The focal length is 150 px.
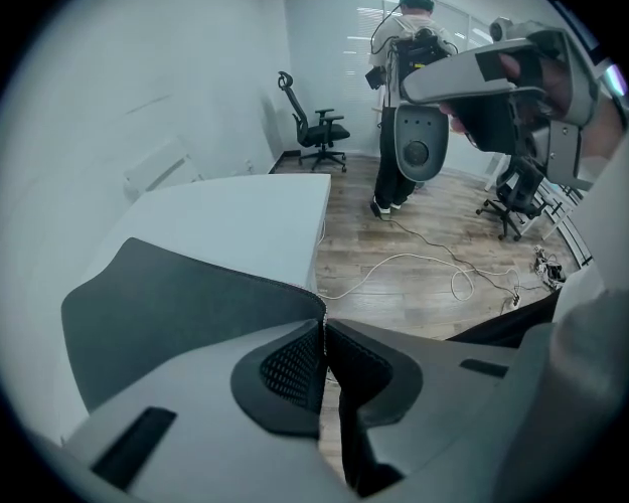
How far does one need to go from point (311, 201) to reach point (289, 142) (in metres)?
2.213

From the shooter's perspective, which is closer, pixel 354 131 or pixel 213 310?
pixel 213 310

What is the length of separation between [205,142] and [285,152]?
145.9cm

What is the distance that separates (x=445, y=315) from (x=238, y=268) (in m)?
1.115

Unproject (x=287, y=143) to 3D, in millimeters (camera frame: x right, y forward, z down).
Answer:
(-383, 1834, -1506)

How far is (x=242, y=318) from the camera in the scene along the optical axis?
126 millimetres

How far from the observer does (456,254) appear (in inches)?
37.48

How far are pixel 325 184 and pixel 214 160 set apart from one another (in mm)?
1027

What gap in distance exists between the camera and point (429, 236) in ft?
3.492

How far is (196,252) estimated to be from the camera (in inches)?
6.13

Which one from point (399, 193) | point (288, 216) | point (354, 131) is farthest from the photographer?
point (354, 131)

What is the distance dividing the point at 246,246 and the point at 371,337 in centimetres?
14.1

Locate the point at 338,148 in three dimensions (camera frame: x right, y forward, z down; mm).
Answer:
(335, 1879, -1455)

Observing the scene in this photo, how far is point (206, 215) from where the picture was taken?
193 mm

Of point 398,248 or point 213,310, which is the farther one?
point 398,248

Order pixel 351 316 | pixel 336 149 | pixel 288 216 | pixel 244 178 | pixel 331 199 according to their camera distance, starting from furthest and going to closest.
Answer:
1. pixel 336 149
2. pixel 331 199
3. pixel 351 316
4. pixel 244 178
5. pixel 288 216

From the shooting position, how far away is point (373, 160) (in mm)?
1843

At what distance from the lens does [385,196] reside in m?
1.137

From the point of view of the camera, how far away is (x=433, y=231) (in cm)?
109.5

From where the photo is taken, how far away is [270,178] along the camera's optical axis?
0.762 ft

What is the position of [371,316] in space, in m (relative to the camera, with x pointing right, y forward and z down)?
(0.318, 0.780, 0.364)

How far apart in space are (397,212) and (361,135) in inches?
51.66

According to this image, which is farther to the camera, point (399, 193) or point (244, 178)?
point (399, 193)
